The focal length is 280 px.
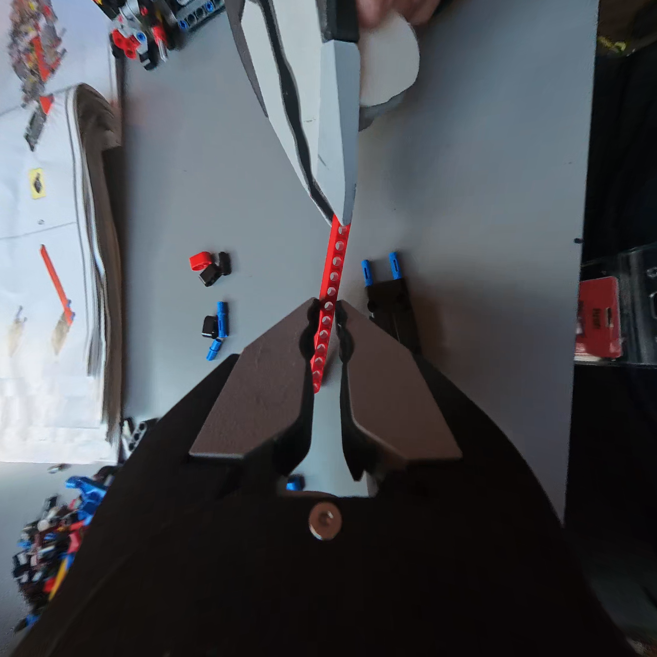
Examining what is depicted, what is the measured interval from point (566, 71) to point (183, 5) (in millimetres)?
265

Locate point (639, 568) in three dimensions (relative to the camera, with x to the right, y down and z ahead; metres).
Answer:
(0.188, 0.145, 0.167)

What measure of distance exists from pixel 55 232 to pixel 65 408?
133mm

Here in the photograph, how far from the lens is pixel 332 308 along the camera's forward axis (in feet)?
0.474

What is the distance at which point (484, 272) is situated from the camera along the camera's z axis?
0.487 ft

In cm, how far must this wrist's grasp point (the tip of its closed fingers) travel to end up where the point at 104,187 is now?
19.9

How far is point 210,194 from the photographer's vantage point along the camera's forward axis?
20.1cm

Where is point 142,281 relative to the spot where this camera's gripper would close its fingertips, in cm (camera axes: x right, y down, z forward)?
(-14.3, -2.1, 5.9)

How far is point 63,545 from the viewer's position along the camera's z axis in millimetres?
201

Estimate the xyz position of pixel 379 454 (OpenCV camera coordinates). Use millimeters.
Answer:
(12, 30, 67)

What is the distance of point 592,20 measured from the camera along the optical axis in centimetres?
14.3

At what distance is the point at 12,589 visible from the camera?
21.9 centimetres

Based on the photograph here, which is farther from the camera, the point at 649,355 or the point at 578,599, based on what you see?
the point at 649,355

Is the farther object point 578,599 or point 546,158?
point 546,158

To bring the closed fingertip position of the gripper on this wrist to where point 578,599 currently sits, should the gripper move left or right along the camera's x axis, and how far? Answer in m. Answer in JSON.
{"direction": "right", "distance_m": 0.040}

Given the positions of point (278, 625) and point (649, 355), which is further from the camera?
point (649, 355)

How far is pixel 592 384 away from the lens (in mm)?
161

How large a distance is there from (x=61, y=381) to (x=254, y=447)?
0.236 meters

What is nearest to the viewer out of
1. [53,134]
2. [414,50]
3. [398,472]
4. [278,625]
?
[278,625]

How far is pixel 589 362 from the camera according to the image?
14.3 cm

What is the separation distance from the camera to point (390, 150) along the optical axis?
0.167 m

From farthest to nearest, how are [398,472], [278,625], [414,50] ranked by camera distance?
[414,50]
[398,472]
[278,625]

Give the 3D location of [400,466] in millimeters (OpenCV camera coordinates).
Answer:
(16, 32, 63)

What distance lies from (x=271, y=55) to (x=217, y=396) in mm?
145

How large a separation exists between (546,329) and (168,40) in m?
0.332

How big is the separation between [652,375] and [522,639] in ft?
0.592

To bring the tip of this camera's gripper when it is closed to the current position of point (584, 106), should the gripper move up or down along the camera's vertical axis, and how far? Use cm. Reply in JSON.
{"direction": "up", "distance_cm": 9.8}
